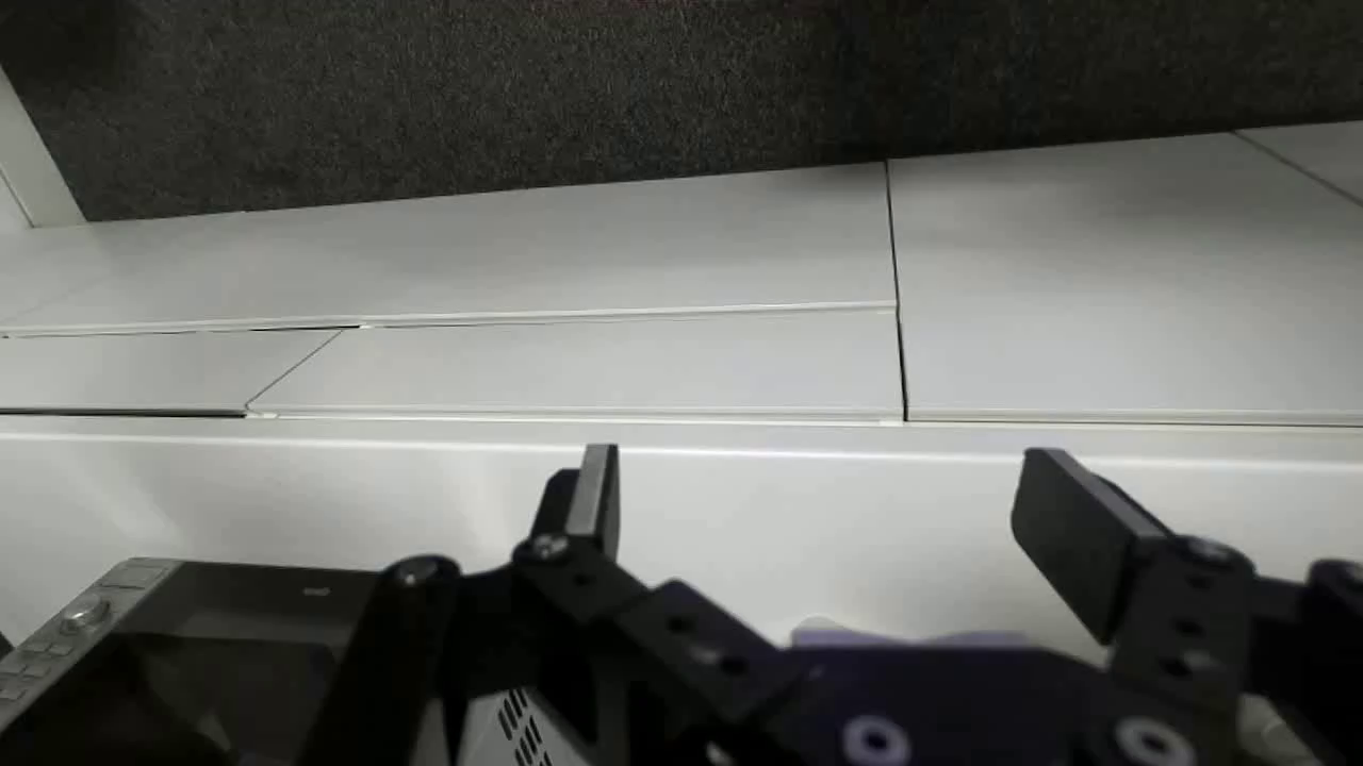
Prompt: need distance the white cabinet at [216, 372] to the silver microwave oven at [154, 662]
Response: approximately 28.2 centimetres

